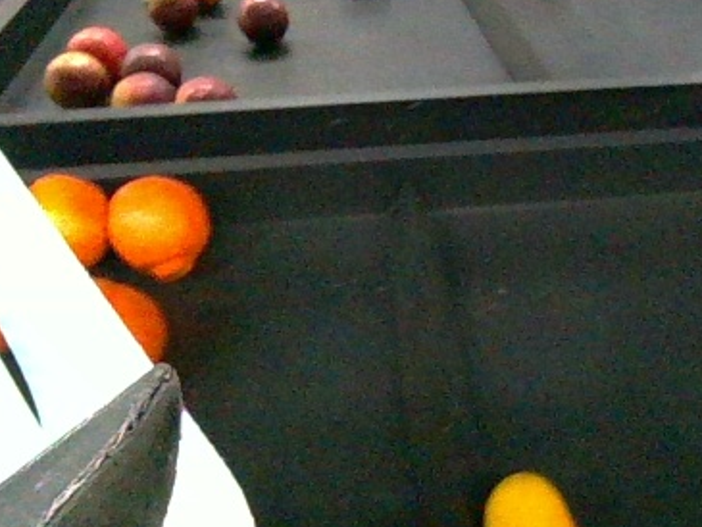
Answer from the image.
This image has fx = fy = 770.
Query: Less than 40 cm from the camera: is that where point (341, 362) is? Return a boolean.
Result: false
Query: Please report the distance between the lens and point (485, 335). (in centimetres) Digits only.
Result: 66.4
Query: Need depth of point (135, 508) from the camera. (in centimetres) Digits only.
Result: 9.1
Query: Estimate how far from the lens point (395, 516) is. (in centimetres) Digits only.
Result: 52.9
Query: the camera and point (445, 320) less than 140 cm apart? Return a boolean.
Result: true
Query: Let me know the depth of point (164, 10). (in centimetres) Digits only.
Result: 106.8
